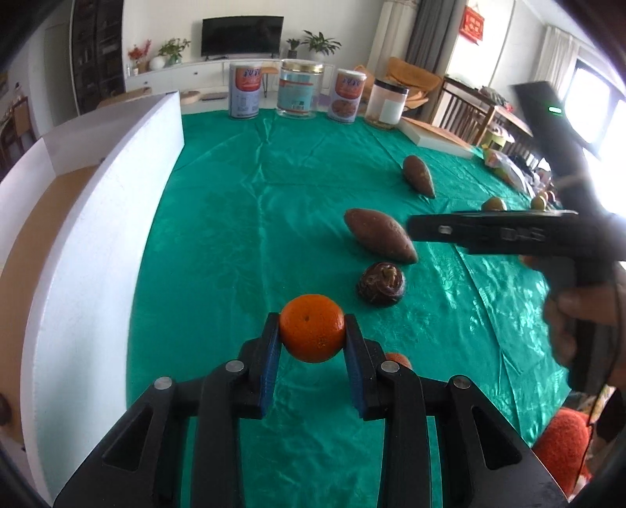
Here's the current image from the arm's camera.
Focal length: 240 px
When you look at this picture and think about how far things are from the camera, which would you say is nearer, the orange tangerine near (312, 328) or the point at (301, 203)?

the orange tangerine near (312, 328)

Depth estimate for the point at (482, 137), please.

147.9 centimeters

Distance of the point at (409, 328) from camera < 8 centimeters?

no

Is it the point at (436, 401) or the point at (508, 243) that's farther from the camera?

the point at (508, 243)

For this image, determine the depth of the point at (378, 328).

19.4 centimeters

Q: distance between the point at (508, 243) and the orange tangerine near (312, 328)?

11.0 centimeters

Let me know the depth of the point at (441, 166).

43.1 centimeters

